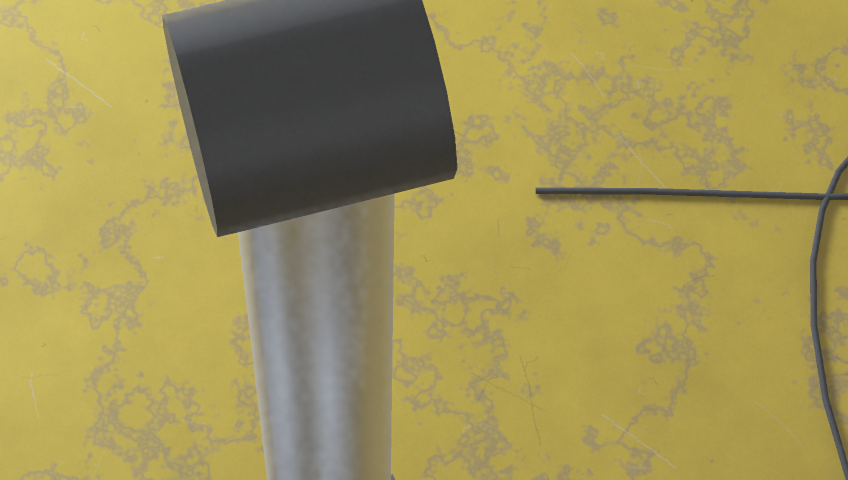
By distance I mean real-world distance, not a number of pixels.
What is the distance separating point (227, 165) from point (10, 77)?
0.783 m

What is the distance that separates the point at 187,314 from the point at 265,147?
28.20 inches

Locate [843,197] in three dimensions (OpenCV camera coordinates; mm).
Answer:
(216, -22, 1589)

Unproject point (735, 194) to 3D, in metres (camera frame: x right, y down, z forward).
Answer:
(0.160, -0.023, 1.589)

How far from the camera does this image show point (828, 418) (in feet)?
5.055

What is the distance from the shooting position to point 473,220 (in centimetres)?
158.7

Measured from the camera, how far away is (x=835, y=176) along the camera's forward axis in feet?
5.227

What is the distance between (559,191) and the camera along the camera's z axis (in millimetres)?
1590

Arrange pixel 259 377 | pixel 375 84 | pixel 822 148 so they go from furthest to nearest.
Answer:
pixel 822 148 → pixel 259 377 → pixel 375 84

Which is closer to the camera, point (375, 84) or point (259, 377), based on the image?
point (375, 84)

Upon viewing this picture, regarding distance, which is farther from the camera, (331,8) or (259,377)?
(259,377)

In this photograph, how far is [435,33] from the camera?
5.347ft

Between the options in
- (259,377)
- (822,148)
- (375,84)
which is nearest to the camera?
(375,84)

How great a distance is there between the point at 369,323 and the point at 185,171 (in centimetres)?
59.3

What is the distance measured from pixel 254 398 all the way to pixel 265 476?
0.042 m

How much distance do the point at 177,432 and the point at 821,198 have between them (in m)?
0.351

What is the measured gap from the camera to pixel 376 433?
113.7 centimetres

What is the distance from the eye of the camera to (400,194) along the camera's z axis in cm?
159.2

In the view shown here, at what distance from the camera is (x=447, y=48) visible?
1.626 metres

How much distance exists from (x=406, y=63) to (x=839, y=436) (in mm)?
725

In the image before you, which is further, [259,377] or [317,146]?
[259,377]

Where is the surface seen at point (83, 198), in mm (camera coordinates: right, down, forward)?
(-175, -21, 1591)

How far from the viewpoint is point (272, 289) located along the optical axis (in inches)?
38.51
